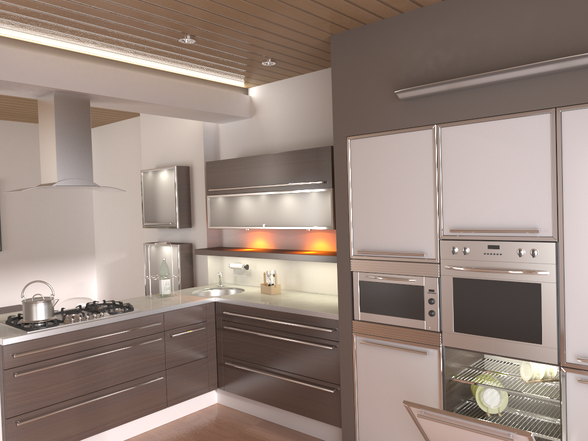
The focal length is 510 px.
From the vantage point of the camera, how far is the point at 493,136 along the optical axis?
2597 mm

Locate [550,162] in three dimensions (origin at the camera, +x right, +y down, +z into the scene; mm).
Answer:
(1224, -278, 2426)

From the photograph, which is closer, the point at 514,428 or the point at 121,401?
the point at 514,428

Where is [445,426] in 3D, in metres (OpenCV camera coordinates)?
(0.73, 0.99, 2.45)

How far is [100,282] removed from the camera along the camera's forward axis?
6.50 metres

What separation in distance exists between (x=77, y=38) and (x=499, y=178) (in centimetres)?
260

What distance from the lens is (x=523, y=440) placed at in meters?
2.17

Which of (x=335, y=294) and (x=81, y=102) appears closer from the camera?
(x=81, y=102)

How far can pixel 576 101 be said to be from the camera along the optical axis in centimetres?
234

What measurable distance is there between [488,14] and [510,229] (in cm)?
110

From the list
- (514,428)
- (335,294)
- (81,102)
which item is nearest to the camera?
(514,428)

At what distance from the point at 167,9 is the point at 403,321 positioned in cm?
218

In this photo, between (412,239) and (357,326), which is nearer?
(412,239)

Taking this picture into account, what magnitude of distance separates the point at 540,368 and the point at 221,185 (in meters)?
2.79

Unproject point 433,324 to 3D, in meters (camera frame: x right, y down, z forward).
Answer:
(0.78, 0.58, 2.85)

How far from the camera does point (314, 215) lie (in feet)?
12.3

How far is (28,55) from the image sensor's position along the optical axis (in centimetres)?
315

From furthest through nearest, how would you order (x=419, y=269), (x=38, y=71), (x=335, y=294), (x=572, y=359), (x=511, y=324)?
(x=335, y=294) → (x=38, y=71) → (x=419, y=269) → (x=511, y=324) → (x=572, y=359)

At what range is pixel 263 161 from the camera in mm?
4064

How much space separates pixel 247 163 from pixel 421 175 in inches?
68.2

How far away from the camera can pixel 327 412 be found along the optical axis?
3.43m

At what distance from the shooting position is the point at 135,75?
146 inches

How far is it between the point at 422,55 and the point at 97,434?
3.20 meters
